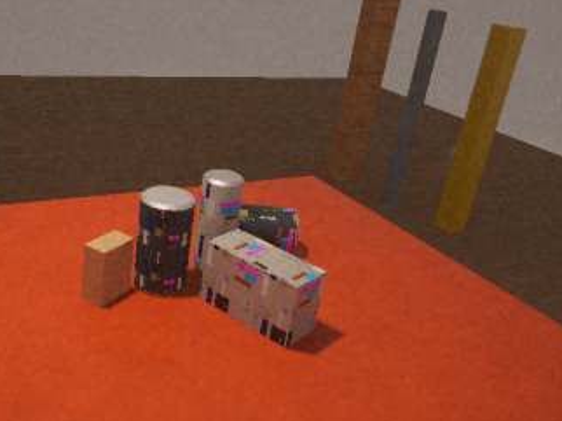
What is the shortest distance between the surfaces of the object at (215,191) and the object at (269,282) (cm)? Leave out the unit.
2.0
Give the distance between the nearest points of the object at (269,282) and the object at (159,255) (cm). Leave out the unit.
2.4
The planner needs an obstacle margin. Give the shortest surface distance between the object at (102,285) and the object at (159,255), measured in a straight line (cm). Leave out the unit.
0.9
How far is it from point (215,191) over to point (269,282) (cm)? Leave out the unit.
14.9
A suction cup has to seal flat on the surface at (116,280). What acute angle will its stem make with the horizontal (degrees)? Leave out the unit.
0
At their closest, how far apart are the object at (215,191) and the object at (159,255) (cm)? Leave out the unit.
2.8
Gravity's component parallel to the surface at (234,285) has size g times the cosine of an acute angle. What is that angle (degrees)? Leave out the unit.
0
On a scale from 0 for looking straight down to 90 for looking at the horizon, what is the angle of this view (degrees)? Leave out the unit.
67
